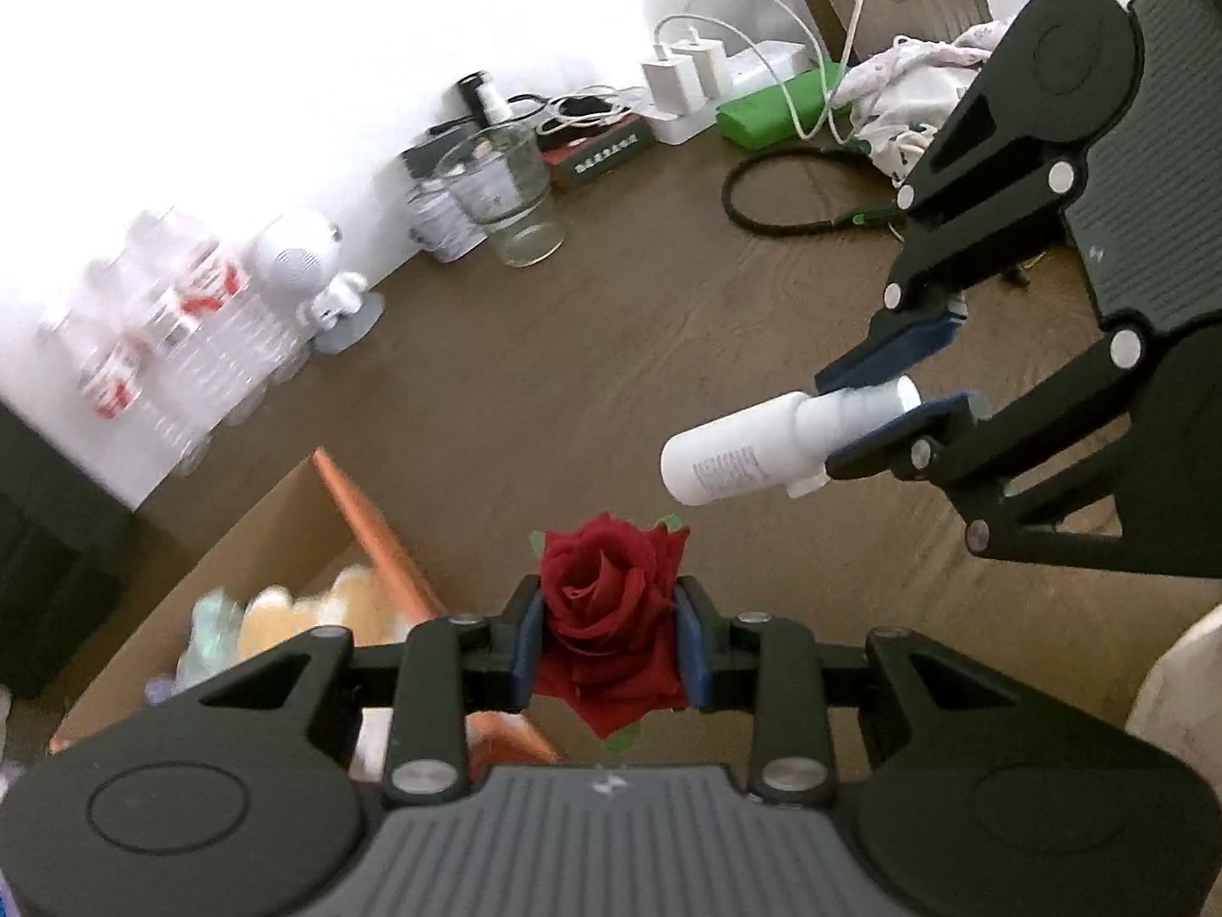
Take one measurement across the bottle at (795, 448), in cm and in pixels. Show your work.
Real span ≈ 3.3 cm
Edges: (776, 397), (811, 491)
Span in pixels = √((811 − 776)² + (491 − 397)²) = 100 px
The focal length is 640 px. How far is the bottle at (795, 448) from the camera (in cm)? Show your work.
Depth = focal length × real span ÷ span in pixels = 640 × 3.3 ÷ 100 = 21.1 cm
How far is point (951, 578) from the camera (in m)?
0.258
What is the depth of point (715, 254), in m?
0.454
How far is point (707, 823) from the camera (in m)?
0.050
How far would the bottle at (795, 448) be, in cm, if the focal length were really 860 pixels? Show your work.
Depth = focal length × real span ÷ span in pixels = 860 × 3.3 ÷ 100 = 28.4 cm
